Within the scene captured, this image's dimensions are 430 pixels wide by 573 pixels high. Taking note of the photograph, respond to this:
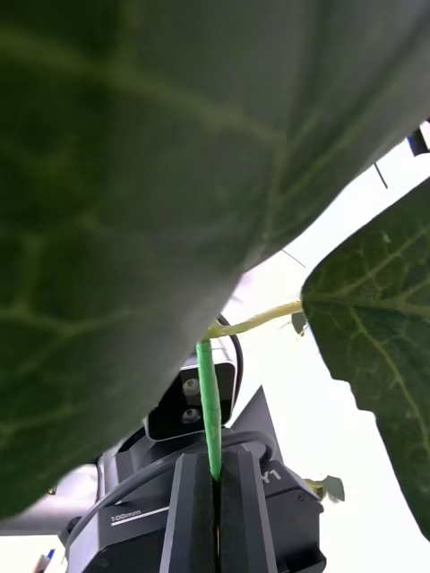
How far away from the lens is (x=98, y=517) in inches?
5.91

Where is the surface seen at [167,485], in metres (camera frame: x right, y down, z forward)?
(-0.020, 0.092, 0.162)

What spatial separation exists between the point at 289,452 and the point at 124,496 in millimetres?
658

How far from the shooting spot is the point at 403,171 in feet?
2.944

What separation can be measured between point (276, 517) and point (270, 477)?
17 mm

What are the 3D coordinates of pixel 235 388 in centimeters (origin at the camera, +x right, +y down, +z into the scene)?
(1.2, 5.0, 17.4)

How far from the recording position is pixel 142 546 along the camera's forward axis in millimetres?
144

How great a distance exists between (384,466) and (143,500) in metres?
0.481

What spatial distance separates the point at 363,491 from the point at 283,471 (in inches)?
17.74

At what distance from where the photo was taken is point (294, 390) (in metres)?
0.841

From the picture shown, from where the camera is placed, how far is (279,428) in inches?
31.98

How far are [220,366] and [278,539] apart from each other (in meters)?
0.084

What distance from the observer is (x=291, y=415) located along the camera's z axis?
0.795 metres

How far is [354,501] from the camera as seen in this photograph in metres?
0.525

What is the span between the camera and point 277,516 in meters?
0.159

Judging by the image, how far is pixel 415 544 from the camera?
0.417 metres

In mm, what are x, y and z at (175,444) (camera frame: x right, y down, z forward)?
(-19, 85, 189)

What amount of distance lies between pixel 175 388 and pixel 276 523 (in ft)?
0.254
